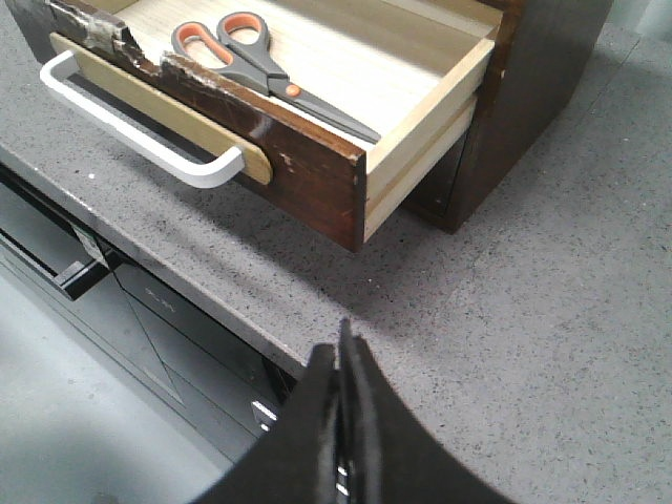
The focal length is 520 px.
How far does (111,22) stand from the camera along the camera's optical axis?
314 mm

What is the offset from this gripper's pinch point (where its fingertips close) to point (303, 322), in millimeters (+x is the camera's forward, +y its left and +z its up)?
(280, 25, -32)

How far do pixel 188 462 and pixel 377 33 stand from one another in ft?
3.37

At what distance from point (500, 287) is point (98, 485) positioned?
1051 mm

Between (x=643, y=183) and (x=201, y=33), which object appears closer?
(x=201, y=33)

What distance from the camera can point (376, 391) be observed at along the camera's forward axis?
3.52 inches

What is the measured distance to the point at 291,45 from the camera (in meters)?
0.42

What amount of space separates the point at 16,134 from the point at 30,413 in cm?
92.4

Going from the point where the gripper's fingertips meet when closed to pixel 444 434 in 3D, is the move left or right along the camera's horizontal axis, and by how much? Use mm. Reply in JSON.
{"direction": "right", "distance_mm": 71}

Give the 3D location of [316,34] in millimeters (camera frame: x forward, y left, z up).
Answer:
(425, 13, 168)

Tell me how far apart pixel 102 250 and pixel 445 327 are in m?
0.41

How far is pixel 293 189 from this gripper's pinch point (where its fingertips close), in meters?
0.19

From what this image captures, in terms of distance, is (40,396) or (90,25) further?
(40,396)

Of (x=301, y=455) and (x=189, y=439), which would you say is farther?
(x=189, y=439)

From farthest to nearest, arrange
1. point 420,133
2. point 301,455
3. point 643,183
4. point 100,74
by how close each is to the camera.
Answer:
point 643,183
point 100,74
point 420,133
point 301,455

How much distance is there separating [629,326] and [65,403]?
1.22 meters

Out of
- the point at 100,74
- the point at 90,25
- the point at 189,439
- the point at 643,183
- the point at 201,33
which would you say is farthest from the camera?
the point at 189,439

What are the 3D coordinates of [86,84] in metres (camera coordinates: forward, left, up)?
(0.377, 0.178, 0.112)

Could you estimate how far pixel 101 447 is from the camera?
1.16 m

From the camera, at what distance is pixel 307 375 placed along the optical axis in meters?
0.10

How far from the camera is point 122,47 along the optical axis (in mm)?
314

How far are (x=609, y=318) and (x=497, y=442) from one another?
14.2 cm

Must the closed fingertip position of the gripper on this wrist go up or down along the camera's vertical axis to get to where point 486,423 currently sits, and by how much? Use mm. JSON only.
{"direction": "down", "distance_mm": 92}

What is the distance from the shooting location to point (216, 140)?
308mm

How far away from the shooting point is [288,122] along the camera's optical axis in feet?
0.85

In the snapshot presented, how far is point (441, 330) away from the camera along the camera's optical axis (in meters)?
0.39

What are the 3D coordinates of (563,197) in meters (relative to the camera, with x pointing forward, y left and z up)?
(0.484, -0.214, 0.039)
